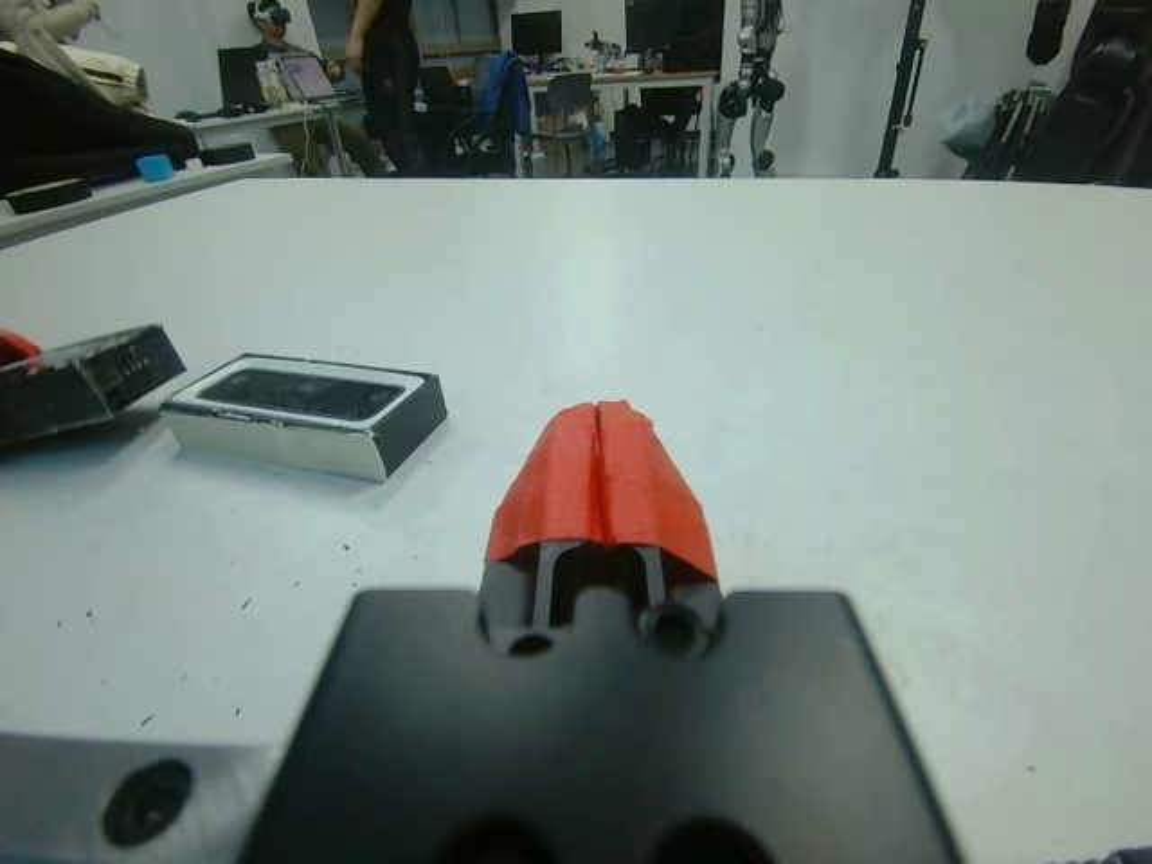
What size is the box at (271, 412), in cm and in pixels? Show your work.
Physical span ≈ 10.8 cm
Endpoints: (167, 401), (432, 430)
Span in the image = √((432 - 167)² + (430 - 401)²) = 267 px
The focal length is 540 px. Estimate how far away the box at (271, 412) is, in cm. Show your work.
Distance from the camera = focal length × physical span / span in the image = 540 × 10.8 / 267 = 21.8 cm
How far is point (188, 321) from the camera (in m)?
0.351
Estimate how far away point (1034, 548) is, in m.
0.159
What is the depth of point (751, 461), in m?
0.198
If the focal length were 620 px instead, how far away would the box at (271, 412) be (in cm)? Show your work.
Distance from the camera = focal length × physical span / span in the image = 620 × 10.8 / 267 = 25.1 cm
